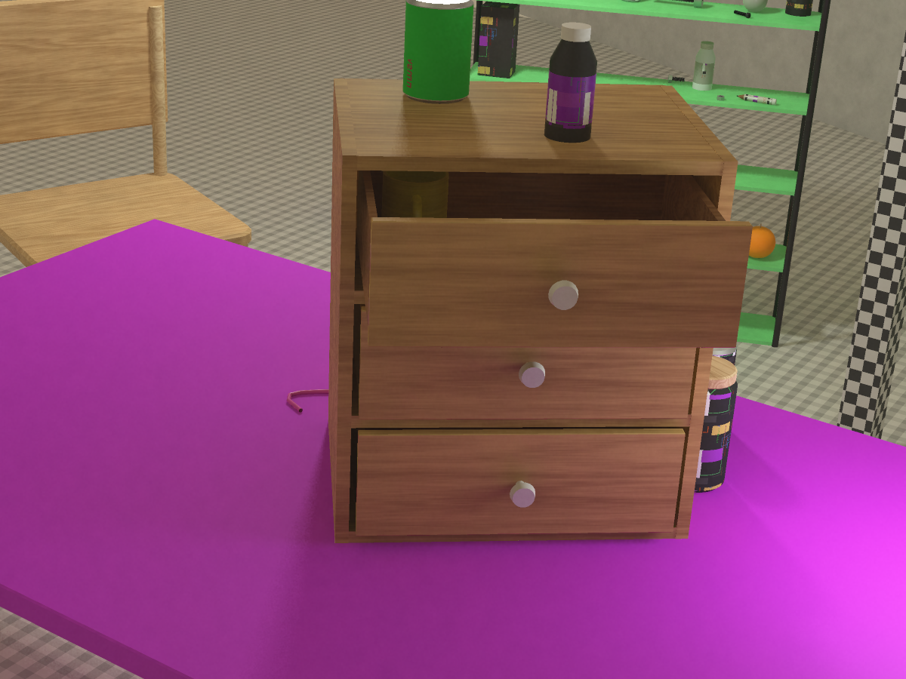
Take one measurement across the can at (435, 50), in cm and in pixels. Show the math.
Actual span ≈ 7.3 cm
Opposite edges: (404, 50), (470, 52)
Apparent span = √((470 - 404)² + (52 - 50)²) = 66 px
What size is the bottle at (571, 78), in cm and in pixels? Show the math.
Actual span ≈ 12.1 cm
Opposite edges: (567, 142), (576, 22)
Apparent span = √((576 - 567)² + (142 - 22)²) = 120 px
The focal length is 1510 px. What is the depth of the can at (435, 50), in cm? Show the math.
Depth = focal length · actual span / apparent span = 1510 · 7.3 / 66 = 167.0 cm
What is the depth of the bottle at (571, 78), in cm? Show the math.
Depth = focal length · actual span / apparent span = 1510 · 12.1 / 120 = 152.3 cm
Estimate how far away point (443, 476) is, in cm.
162.6
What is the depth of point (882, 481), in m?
1.848
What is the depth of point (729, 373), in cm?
175.0
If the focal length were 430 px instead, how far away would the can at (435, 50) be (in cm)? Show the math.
Depth = focal length · actual span / apparent span = 430 · 7.3 / 66 = 47.6 cm
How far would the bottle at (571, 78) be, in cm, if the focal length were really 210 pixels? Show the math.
Depth = focal length · actual span / apparent span = 210 · 12.1 / 120 = 21.2 cm
